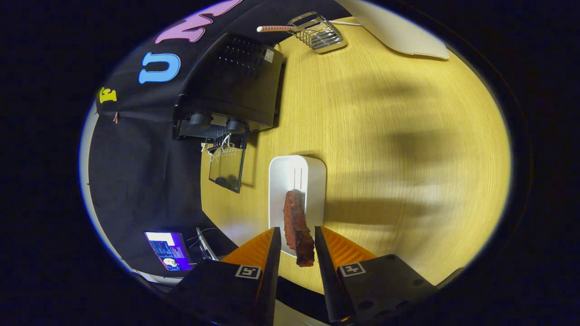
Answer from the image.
Give me the direct distance from the table located at [398, 150] to the black toaster oven located at [233, 84]. [meters]

0.268 m.

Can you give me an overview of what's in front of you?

I'm looking down at a light wooden table through a round, wide-angle view, with my two orange-padded gripper fingers at the bottom. A reddish-brown, elongated item lies partly over a white tray near my fingers, and a black oven-like appliance with its door open stands to the left. Beyond it are a wire basket and dark fabric with colourful letters, and a lit screen is visible at the lower left.

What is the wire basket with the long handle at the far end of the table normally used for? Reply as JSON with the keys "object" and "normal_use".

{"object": "wire basket with a handle", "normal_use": "holding food while it is fried, drained or served"}

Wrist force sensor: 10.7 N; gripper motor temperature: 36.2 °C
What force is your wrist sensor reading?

My wrist force sensor is reading 10.7 N.

